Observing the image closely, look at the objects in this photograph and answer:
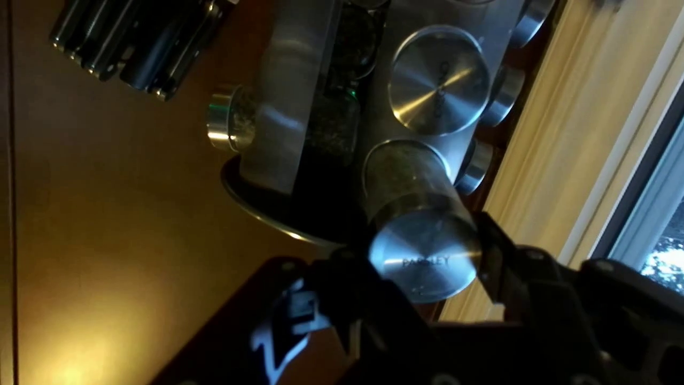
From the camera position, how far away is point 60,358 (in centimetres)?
58.5

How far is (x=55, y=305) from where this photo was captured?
0.553 meters

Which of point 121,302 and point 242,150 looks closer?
point 242,150

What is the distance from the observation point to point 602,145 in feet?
1.147

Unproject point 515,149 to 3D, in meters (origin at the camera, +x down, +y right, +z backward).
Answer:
(-0.048, 0.184, -0.423)

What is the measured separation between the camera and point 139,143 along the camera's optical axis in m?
0.473

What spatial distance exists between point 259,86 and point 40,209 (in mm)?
451

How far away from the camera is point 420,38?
18.2cm

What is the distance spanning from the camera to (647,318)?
10.2 cm

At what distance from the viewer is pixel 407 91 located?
185 mm

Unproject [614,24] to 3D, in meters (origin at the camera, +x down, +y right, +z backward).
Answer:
(-0.154, 0.245, -0.358)

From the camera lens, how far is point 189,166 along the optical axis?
484 mm

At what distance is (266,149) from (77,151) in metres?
0.378

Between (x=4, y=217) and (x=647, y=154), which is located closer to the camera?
(x=647, y=154)

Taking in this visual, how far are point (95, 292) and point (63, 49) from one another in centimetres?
35.0

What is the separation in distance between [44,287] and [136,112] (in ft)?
0.965

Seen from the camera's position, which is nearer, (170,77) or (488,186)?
(170,77)

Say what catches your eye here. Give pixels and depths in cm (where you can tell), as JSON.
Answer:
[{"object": "glass jar", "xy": [409, 176]}, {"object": "silver stand", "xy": [381, 120], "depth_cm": 19.9}]
